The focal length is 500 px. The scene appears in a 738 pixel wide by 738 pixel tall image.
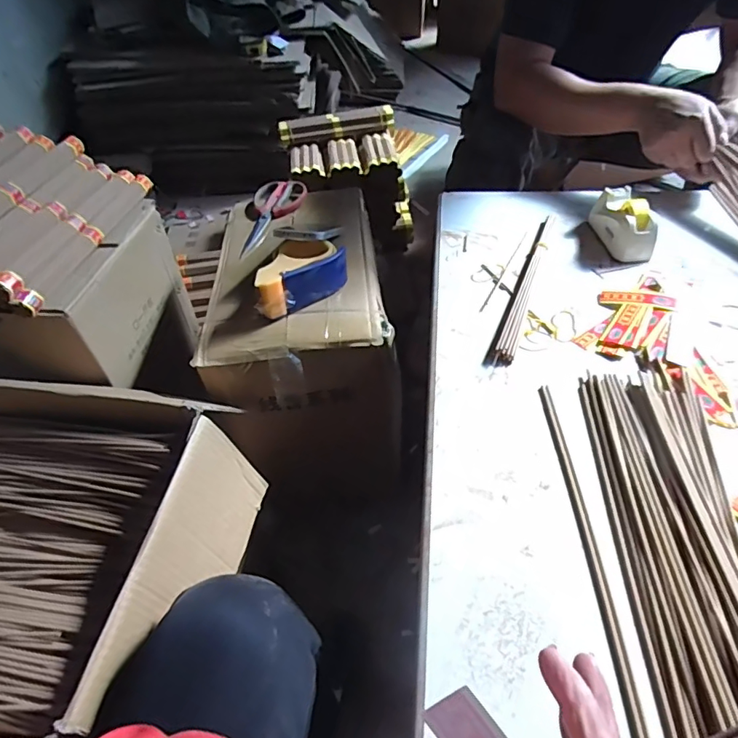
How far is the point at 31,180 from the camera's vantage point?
0.785 metres

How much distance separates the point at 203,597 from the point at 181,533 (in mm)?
119

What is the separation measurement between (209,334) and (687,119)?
74.3cm

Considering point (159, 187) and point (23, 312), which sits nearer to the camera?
point (23, 312)

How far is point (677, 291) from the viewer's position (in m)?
0.645

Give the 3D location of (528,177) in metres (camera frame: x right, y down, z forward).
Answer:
(0.311, -0.375, 0.985)

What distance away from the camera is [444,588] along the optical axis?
0.424 metres

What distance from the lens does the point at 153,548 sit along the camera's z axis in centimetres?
49.4

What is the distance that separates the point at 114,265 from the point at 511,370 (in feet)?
2.027

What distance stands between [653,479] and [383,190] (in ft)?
3.466

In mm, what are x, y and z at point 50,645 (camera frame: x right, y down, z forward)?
(-305, 265, 483)

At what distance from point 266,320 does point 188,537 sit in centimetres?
30.8

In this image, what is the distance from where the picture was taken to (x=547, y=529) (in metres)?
0.453

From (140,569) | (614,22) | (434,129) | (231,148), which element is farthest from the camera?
(434,129)

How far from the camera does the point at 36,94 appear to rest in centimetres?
160.6

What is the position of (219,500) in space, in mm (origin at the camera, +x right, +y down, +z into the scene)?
(-177, 156, 598)

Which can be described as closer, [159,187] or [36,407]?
[36,407]

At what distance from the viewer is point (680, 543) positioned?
1.392 feet

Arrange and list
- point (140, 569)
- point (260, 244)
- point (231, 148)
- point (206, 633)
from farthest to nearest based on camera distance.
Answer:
point (231, 148), point (260, 244), point (140, 569), point (206, 633)

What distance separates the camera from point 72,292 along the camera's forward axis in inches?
28.30

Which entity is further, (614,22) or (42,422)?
(614,22)

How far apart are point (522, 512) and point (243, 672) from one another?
27.0cm

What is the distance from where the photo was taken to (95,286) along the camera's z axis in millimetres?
749
